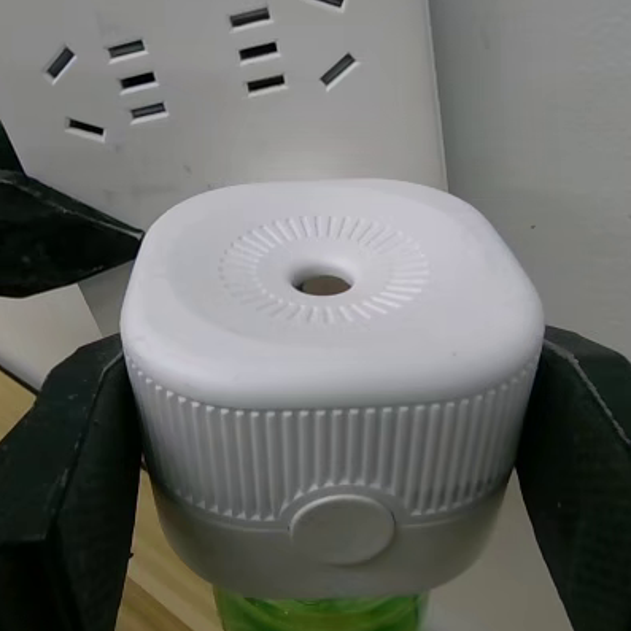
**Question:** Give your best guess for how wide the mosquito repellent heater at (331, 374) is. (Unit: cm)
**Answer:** Probably around 4.9 cm.

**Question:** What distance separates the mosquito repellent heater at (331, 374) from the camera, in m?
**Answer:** Around 0.068 m.

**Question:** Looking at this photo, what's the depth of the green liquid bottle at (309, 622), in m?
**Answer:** Looks like 0.095 m.

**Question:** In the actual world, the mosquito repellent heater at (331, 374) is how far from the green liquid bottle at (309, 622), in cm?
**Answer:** Somewhere around 5.0 cm.

